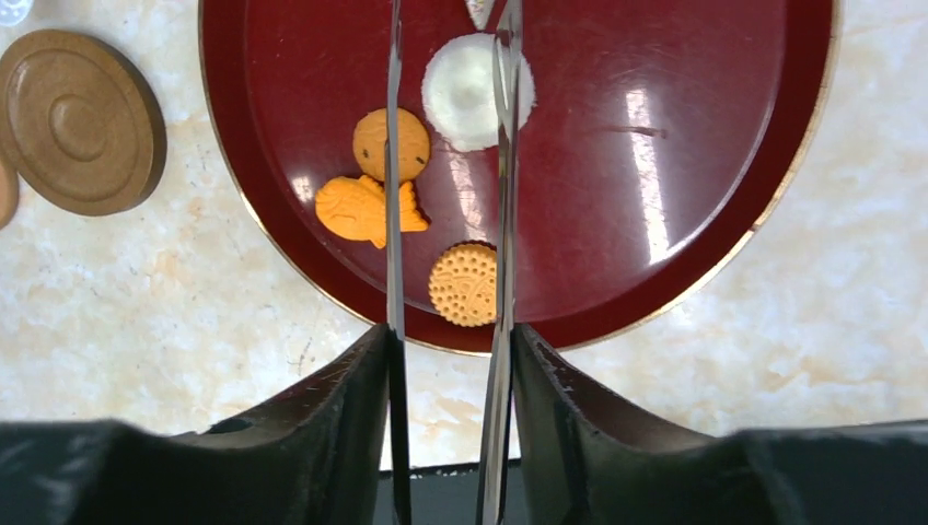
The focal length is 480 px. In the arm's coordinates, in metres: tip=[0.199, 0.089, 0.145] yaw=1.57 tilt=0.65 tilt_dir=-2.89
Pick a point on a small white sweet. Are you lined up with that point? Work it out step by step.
Small white sweet: pixel (459, 101)
Spot straight below the gripper: (495, 251)
Gap right in the picture ≈ -0.017 m
Gap up in the picture ≈ 0.078 m
Picture right, in the arm's axes = (cos(yaw), sin(yaw)) = (cos(1.57), sin(1.57)) = (0.001, 1.000)
Picture up, in the arm's axes = (-sin(yaw), cos(yaw)) = (-1.000, 0.001)
Move = gap right × picture right + gap up × picture up = -0.017 × (0.001, 1.000) + 0.078 × (-1.000, 0.001) = (-0.078, -0.017) m
Target = tip + move = (0.199, 0.089) + (-0.078, -0.017) = (0.121, 0.072) m
Length of the move = √((-0.078)² + (-0.017)²) = 0.080 m
Lined up (within 0.02 m)? 0.080 ≥ 0.02, so no
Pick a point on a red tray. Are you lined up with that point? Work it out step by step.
Red tray: pixel (677, 82)
Spot straight below the gripper: (495, 251)
Gap right in the picture ≈ 0.089 m
Gap up in the picture ≈ 0.089 m
Picture right, in the arm's axes = (cos(yaw), sin(yaw)) = (cos(1.57), sin(1.57)) = (0.001, 1.000)
Picture up, in the arm's axes = (-sin(yaw), cos(yaw)) = (-1.000, 0.001)
Move = gap right × picture right + gap up × picture up = 0.089 × (0.001, 1.000) + 0.089 × (-1.000, 0.001) = (-0.089, 0.089) m
Target = tip + move = (0.199, 0.089) + (-0.089, 0.089) = (0.110, 0.178) m
Length of the move = √((-0.089)² + 0.089²) = 0.126 m
Lined up (within 0.02 m)? 0.126 ≥ 0.02, so no
